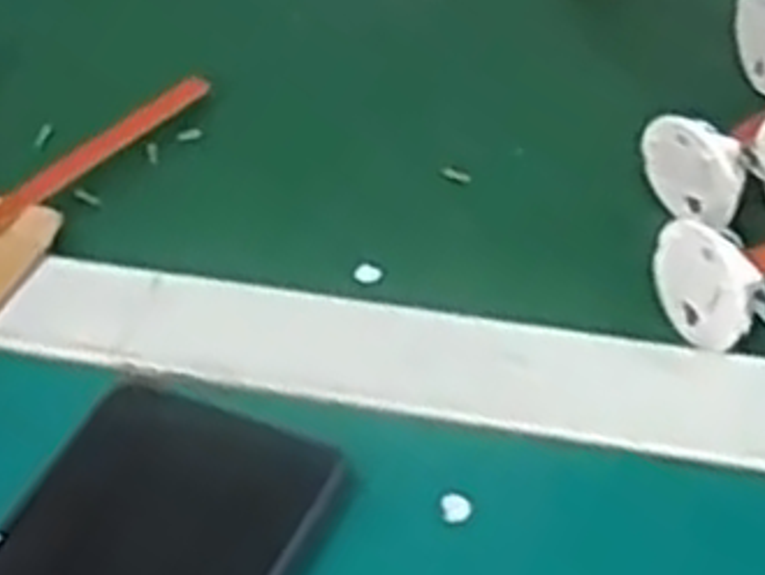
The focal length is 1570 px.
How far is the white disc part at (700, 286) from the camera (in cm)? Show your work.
Endpoints: (697, 220), (697, 349)
Actual size ≈ 3.8 cm
Apparent size = 349 - 220 = 129 px
Depth = focal length · actual size / apparent size = 1570 · 3.8 / 129 = 46.2 cm
